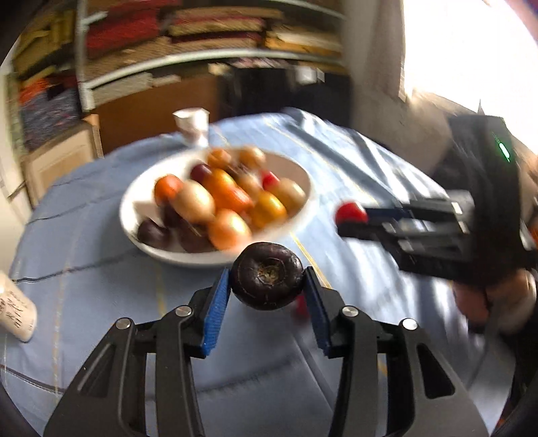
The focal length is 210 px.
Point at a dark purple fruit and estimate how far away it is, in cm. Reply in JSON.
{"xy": [266, 275], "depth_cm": 11.7}
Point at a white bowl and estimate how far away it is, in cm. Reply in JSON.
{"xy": [137, 205], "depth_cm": 24.2}
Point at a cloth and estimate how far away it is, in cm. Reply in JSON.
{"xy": [266, 380], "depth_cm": 12.3}
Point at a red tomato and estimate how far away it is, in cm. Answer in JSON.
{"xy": [350, 211], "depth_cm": 17.1}
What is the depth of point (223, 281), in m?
0.105
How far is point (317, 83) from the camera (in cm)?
119.1
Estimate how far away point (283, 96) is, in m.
1.167
